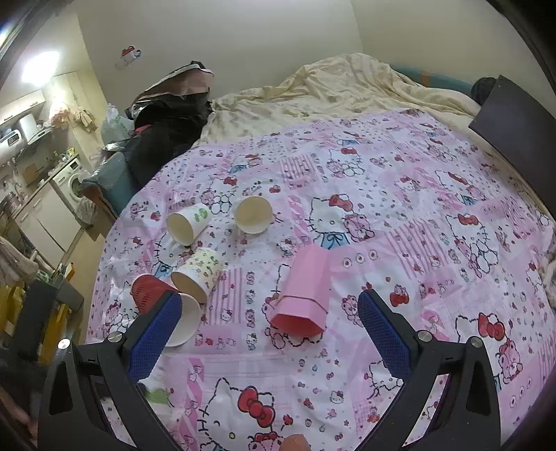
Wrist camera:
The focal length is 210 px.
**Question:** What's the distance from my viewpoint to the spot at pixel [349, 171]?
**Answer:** Roughly 46.2cm

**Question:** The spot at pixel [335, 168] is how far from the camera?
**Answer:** Roughly 48.3cm

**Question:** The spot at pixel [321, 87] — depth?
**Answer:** Roughly 103.3cm

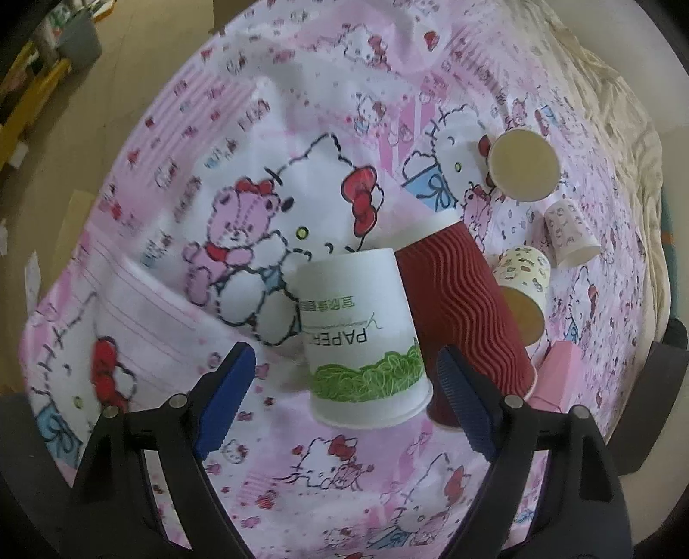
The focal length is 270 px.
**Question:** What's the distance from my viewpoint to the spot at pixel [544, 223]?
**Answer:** Roughly 26.8cm

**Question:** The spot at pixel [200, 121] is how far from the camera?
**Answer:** Roughly 14.6cm

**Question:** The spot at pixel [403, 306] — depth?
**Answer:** Roughly 12.7cm

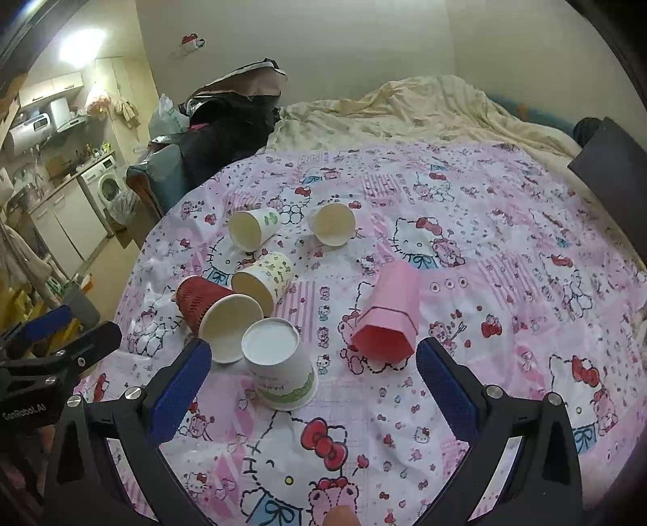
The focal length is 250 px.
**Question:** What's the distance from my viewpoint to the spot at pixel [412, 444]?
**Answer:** Roughly 17.8cm

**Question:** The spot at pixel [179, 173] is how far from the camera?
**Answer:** Roughly 57.5cm

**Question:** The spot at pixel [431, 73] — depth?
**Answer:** Roughly 111.9cm

